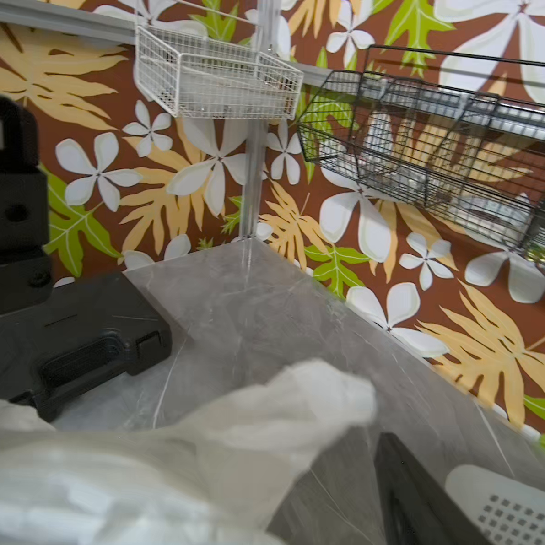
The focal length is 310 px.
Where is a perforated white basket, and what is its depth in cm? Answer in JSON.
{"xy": [204, 77], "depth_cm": 48.8}
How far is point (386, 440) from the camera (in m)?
0.09
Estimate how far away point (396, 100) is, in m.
0.49
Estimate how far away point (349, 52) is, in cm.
55.8
